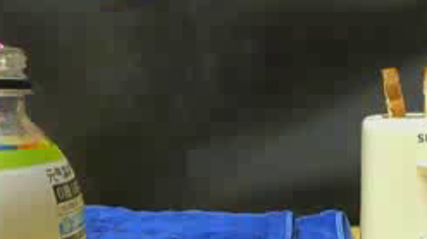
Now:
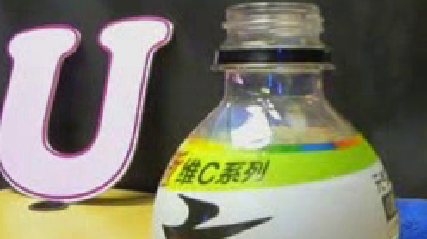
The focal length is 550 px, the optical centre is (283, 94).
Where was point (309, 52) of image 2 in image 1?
[13, 81]
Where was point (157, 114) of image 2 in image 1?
out of view
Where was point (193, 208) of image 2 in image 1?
out of view
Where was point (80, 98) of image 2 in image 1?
out of view
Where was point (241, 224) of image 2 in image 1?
out of view
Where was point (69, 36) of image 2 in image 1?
out of view
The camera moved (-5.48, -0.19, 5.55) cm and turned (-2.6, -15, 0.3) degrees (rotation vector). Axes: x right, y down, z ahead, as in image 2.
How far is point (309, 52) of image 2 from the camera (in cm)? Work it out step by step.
Match in image 1: (13, 81)
Lens distortion: too large to triangulate
Depth ≈ 14.3 cm
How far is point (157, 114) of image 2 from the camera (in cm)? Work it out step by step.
Match in image 1: out of view, so can't triangulate
Depth ≈ 71.0 cm
